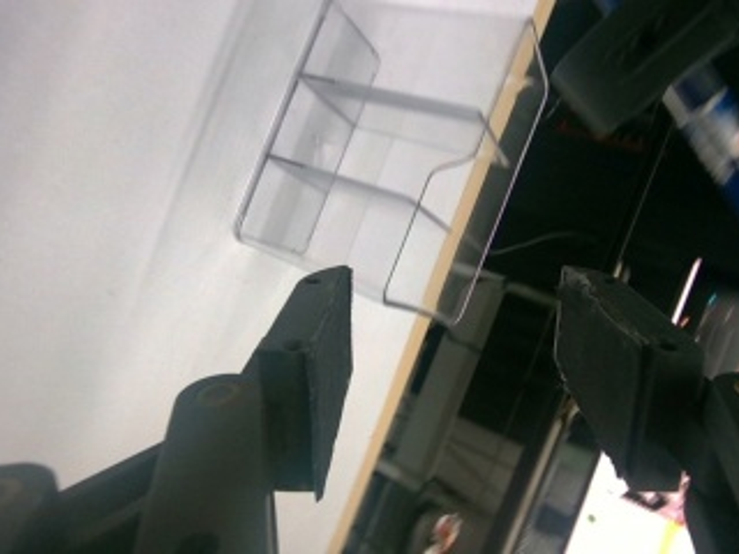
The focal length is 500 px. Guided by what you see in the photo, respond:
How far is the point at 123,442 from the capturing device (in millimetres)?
231

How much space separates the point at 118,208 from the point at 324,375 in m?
0.144

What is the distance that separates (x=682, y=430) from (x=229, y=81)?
0.666ft

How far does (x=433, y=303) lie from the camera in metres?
0.244

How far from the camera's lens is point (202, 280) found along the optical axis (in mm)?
236

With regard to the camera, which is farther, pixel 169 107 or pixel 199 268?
pixel 199 268

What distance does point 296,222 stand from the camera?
0.272 meters

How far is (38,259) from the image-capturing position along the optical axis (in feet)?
0.572

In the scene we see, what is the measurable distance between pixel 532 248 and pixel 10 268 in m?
1.713

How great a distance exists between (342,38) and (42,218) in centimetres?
15.4

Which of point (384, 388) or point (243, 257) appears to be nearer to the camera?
point (243, 257)

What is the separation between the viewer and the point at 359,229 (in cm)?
20.9

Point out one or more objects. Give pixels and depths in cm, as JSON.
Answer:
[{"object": "tray", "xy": [384, 148], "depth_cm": 21.0}]

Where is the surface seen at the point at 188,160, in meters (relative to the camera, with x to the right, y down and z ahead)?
(-0.073, -0.047, 0.208)

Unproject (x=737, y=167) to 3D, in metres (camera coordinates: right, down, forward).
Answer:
(0.095, -0.028, 0.121)

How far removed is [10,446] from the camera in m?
0.189

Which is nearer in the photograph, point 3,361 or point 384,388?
point 3,361

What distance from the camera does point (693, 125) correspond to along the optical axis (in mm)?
123
